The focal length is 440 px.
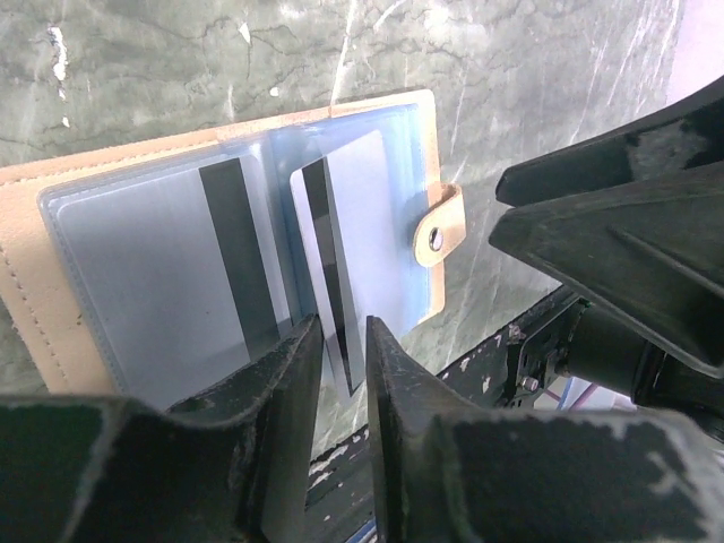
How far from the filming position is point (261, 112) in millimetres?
134

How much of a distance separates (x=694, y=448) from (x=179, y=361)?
0.130m

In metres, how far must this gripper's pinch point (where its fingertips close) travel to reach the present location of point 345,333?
0.029

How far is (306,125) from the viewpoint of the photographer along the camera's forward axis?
0.480 feet

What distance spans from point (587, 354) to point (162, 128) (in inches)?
13.39

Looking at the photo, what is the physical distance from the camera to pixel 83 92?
0.101 metres

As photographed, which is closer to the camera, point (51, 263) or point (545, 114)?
point (51, 263)

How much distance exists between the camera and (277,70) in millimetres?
135

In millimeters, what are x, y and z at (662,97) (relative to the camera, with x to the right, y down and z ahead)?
(314, -184, 456)

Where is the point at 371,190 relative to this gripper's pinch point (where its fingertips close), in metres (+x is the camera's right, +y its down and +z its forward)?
(0.003, -0.051, 0.022)

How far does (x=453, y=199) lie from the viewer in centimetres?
20.1

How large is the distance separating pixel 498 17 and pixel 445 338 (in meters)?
0.165

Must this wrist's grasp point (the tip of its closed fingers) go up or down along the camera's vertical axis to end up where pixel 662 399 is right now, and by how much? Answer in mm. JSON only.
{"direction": "down", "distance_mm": 66}

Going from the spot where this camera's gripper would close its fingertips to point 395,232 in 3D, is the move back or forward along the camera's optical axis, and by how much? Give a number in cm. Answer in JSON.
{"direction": "forward", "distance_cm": 3.9}

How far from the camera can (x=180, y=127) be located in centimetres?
11.8

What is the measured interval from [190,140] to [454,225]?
0.416 feet

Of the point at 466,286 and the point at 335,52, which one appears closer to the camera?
the point at 335,52

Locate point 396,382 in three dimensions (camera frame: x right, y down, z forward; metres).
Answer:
(0.007, 0.022, 0.090)

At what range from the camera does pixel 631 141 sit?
0.155 meters

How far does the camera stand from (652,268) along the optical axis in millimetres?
141

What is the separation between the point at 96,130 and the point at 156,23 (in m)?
0.031

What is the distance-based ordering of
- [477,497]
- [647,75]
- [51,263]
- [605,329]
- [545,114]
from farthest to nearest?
[647,75] → [605,329] → [545,114] → [51,263] → [477,497]

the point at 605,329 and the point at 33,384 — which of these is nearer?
the point at 33,384

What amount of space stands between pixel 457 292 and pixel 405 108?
0.353 feet

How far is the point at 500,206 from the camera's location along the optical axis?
0.843 ft

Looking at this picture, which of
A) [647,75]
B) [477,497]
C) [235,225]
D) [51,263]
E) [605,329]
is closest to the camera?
[477,497]

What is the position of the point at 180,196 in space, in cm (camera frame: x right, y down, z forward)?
(-5.0, -2.2, 12.1)
